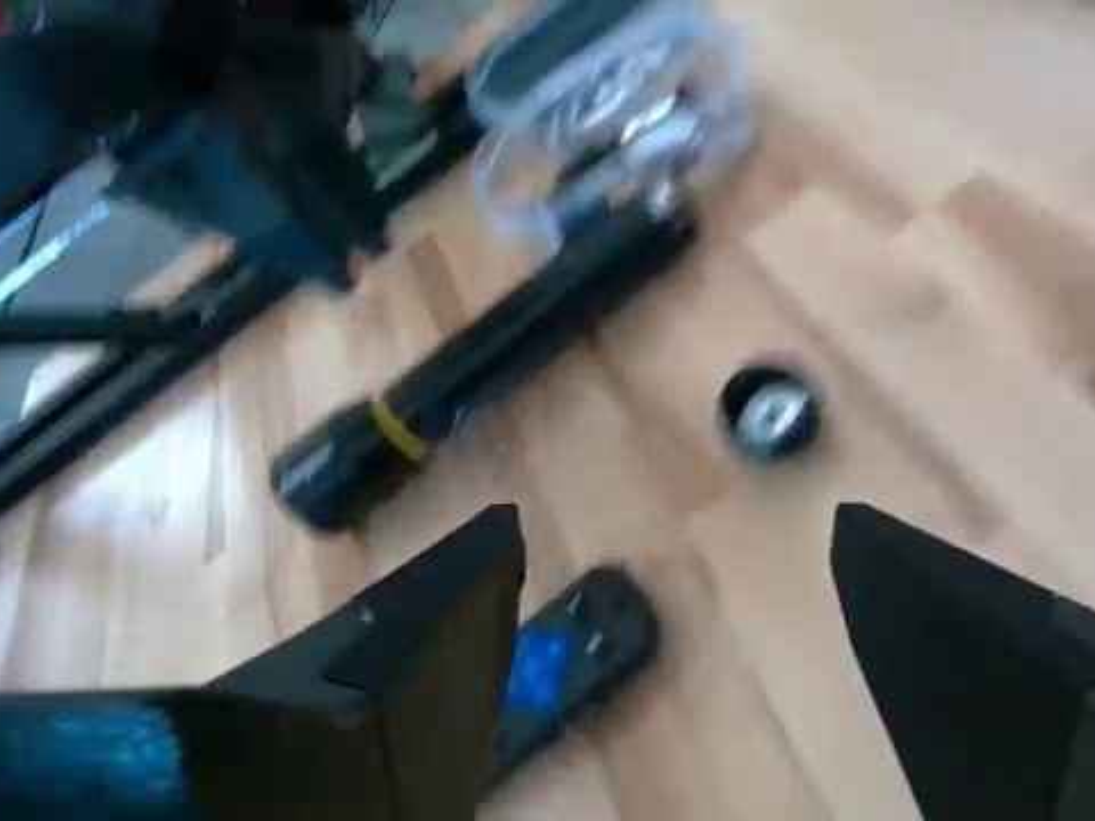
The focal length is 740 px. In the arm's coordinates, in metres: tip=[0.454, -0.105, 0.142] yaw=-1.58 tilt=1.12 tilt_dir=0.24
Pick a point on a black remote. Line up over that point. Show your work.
Black remote: at (587, 641)
Where the gripper would land: (876, 760)
Offset right in the picture ≈ -0.081 m
Offset up in the picture ≈ 0.041 m
Picture right, in the arm's axes = (cos(yaw), sin(yaw)) = (cos(-1.58), sin(-1.58)) = (-0.009, -1.000)
Picture up, in the arm's axes = (-sin(yaw), cos(yaw)) = (1.000, -0.009)
Move = offset right * picture right + offset up * picture up = -0.081 * (-0.009, -1.000) + 0.041 * (1.000, -0.009) = (0.042, 0.081) m
Goal = tip + move = (0.454, -0.105) + (0.042, 0.081) = (0.496, -0.024) m
Length of the move = sqrt(0.042^2 + 0.081^2) = 0.091 m
Lined up before moving (within 0.02 m)? 0.091 >= 0.02, so no
